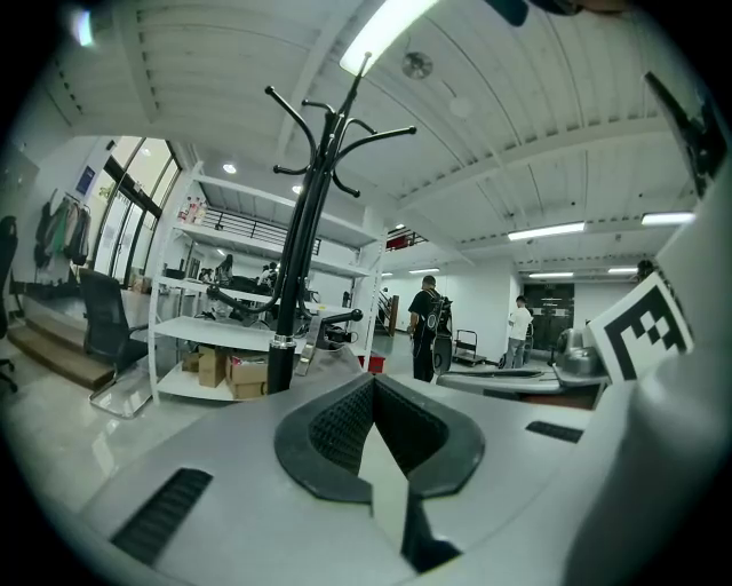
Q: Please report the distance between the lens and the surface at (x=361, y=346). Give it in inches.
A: About 72.7 in from the camera.
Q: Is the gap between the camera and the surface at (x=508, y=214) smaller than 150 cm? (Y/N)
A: N.
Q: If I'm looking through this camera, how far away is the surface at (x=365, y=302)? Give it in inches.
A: The camera is 79.0 in from the surface at (x=365, y=302).
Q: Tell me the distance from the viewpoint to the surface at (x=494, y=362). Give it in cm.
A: 335.3 cm.
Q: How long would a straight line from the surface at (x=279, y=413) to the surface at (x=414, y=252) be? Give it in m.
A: 4.759 m or so.
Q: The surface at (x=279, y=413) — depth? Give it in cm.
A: It's 6.0 cm away.
